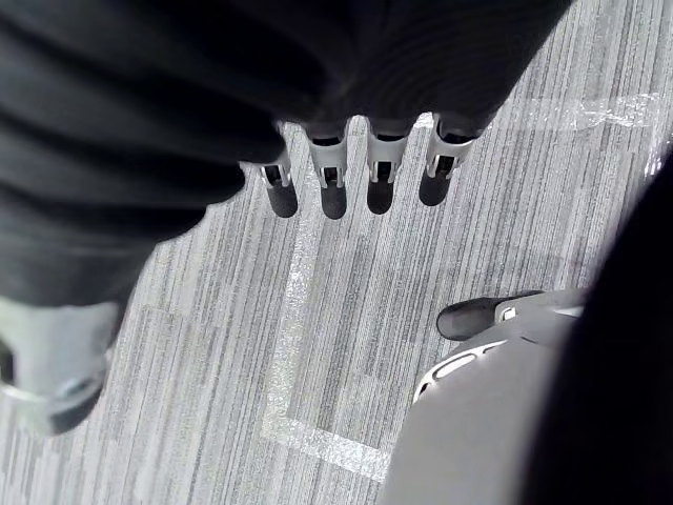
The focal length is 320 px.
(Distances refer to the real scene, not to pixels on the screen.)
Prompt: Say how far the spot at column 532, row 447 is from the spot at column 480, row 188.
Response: 0.515 m.

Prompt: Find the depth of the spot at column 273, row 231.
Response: 0.710 m.

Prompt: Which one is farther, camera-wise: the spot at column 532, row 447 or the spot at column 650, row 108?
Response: The spot at column 650, row 108.

